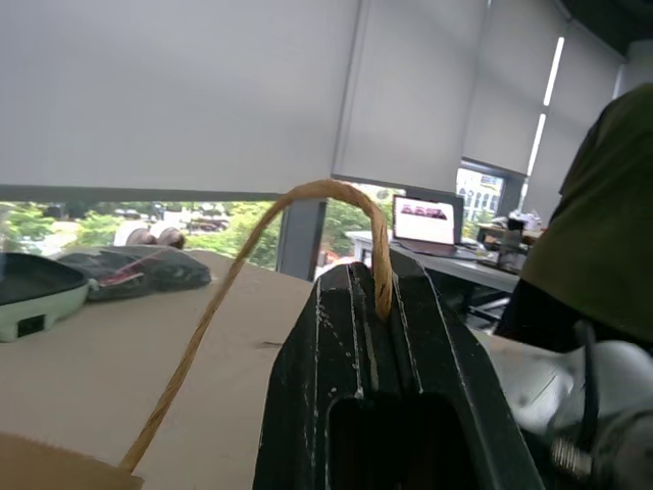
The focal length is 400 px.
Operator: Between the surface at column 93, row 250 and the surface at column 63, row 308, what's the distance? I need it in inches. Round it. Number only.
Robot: 6
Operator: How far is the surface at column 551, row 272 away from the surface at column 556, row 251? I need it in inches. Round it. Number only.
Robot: 2
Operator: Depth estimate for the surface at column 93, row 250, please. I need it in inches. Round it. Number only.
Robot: 23
